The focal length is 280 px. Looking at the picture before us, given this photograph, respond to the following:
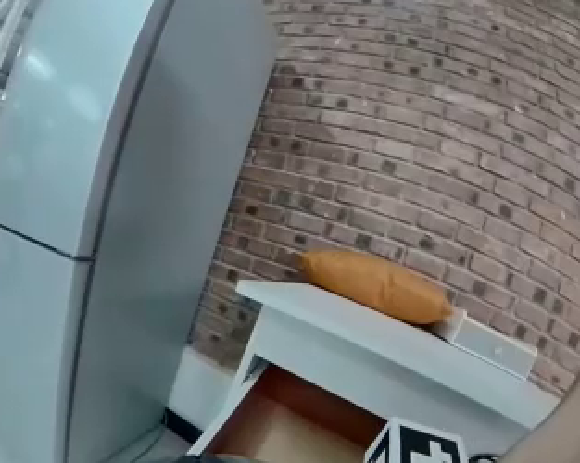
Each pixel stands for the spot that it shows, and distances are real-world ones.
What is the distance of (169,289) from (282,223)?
42.1 centimetres

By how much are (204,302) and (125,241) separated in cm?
52.3

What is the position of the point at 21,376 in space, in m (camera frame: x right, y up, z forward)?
(-0.586, -0.289, 0.371)

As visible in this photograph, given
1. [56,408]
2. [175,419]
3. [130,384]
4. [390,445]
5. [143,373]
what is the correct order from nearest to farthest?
1. [390,445]
2. [56,408]
3. [130,384]
4. [143,373]
5. [175,419]

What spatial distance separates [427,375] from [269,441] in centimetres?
25.8

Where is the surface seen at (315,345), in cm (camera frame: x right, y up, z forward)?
(3.7, -13.5, 33.0)

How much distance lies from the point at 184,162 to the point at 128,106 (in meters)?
0.205

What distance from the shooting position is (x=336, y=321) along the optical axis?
0.288m

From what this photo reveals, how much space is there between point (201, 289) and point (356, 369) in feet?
2.237

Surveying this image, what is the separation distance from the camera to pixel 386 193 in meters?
0.886

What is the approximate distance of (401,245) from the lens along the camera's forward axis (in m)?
0.853

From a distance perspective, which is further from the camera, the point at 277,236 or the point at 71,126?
the point at 277,236

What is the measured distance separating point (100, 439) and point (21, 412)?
0.242 meters

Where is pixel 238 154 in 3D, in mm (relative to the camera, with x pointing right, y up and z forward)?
(-150, 240, 885)

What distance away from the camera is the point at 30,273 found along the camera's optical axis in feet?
1.273

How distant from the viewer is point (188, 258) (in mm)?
749

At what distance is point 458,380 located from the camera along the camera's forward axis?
24.6cm

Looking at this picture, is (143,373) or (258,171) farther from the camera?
(258,171)

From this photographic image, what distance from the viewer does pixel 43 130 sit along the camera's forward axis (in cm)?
42.8

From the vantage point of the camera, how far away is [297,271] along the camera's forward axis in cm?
90.4

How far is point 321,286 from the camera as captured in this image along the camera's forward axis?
735 mm

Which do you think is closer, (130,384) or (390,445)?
(390,445)

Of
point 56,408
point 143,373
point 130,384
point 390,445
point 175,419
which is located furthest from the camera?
point 175,419
